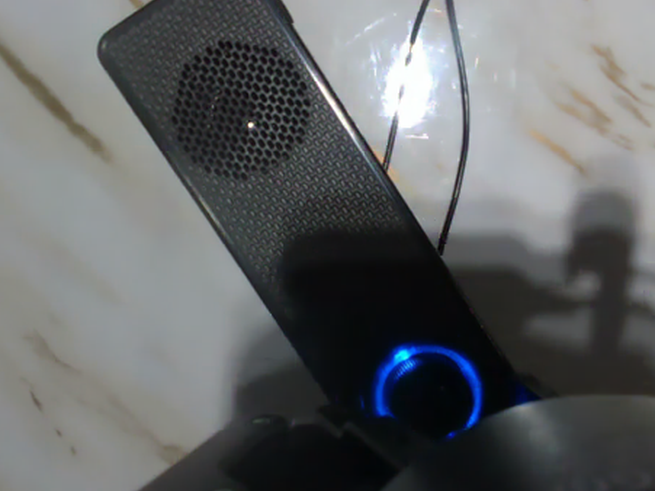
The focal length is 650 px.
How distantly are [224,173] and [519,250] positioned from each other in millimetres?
127

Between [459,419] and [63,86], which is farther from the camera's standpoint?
[63,86]

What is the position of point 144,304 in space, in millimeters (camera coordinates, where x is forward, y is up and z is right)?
(285, -26, -79)

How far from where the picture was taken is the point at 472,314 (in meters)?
0.219

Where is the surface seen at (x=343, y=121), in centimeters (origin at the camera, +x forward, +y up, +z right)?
(21.4, 4.0, 0.5)

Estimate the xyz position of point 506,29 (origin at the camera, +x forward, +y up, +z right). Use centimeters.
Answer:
(26.2, 8.5, 7.1)

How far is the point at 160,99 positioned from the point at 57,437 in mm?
169

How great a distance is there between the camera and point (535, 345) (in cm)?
27.4

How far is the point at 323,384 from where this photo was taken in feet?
0.731

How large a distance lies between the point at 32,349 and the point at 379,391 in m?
0.164

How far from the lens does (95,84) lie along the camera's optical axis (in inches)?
10.87

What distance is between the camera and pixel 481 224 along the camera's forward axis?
0.270m

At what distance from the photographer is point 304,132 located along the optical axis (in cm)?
21.4

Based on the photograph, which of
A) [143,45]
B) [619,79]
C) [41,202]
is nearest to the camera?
[143,45]

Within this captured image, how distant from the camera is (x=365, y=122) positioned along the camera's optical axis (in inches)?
10.59

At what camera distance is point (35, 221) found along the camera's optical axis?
11.18 inches

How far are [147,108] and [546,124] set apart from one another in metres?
0.155

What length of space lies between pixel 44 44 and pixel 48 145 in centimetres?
4.2

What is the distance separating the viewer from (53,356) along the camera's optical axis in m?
0.290

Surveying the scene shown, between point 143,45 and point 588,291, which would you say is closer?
point 143,45

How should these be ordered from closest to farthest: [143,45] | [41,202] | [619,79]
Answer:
1. [143,45]
2. [619,79]
3. [41,202]

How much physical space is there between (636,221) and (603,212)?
0.014 meters
